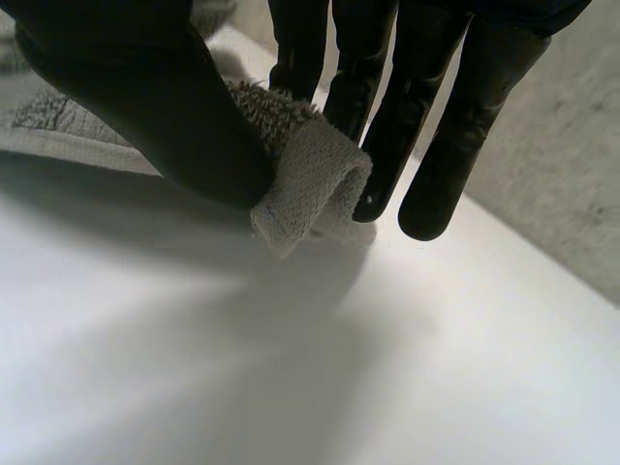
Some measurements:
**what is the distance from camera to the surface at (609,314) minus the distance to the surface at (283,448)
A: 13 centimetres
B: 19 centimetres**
B

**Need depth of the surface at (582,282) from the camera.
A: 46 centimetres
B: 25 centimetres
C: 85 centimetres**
A

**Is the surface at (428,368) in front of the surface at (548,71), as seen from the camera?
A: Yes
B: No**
A

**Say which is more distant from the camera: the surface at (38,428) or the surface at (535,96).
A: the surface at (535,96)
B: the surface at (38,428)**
A

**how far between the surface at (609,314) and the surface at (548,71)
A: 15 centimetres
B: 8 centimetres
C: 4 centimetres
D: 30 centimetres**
D

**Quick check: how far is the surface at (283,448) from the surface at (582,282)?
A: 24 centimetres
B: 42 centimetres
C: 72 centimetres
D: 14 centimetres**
B

